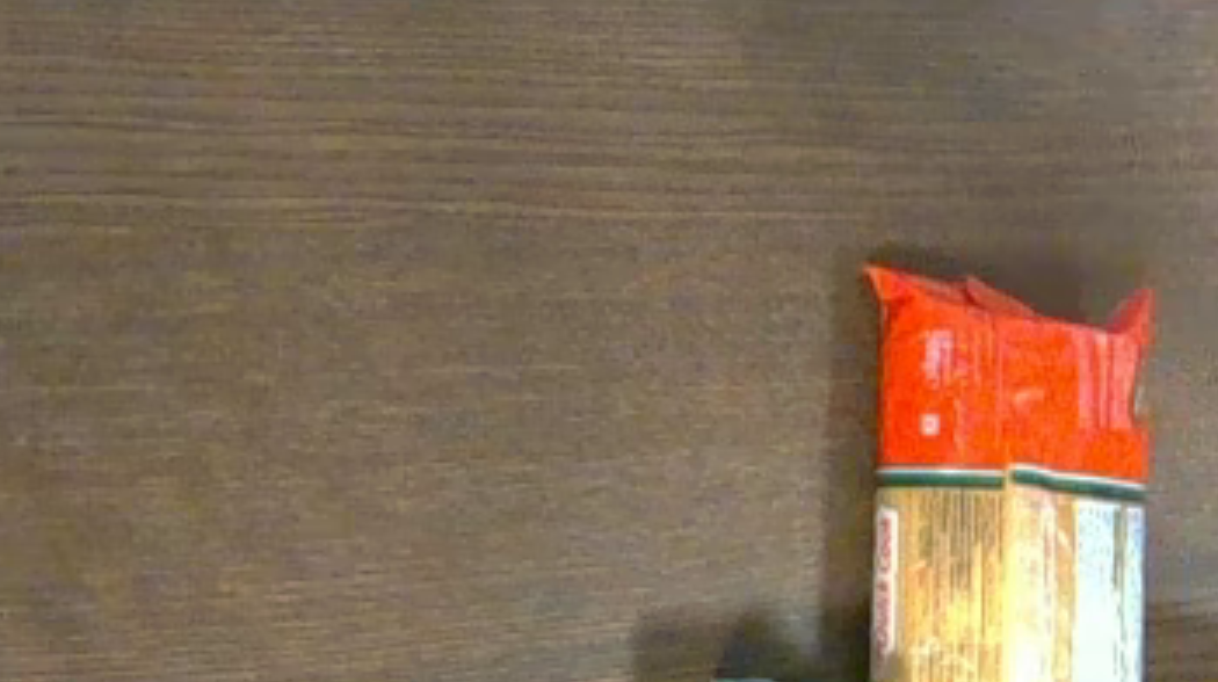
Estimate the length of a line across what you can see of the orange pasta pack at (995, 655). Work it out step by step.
Real size ~ 7.7 cm
Edge pixels: (873, 654), (1141, 657)
Size in the image = sqrt((1141 - 873)**2 + (657 - 654)**2) = 268 px
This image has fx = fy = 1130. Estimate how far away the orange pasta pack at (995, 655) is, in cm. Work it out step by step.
Depth = focal length * real size / size in the image = 1130 * 7.7 / 268 = 32.5 cm
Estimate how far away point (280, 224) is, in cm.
33.5
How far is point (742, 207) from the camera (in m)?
0.362
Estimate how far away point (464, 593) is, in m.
0.332
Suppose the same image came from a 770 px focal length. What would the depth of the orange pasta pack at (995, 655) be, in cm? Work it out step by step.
Depth = focal length * real size / size in the image = 770 * 7.7 / 268 = 22.1 cm
